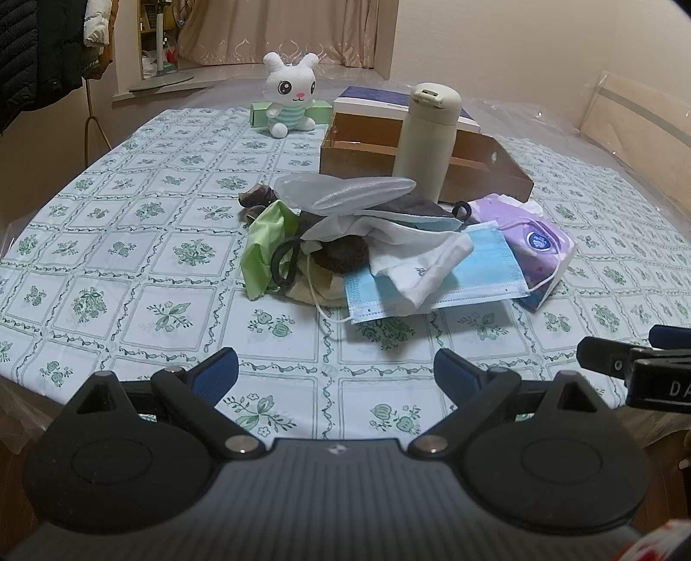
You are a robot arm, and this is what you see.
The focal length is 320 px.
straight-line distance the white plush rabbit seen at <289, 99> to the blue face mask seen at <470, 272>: 20.4 inches
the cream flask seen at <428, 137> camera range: 13.1 inches
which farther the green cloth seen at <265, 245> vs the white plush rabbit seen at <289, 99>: the white plush rabbit
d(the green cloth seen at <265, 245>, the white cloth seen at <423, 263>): 5.2 inches
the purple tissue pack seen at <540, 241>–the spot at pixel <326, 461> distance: 12.6 inches
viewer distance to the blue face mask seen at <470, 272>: 10.9 inches
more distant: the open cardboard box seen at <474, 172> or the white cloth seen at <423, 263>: the open cardboard box
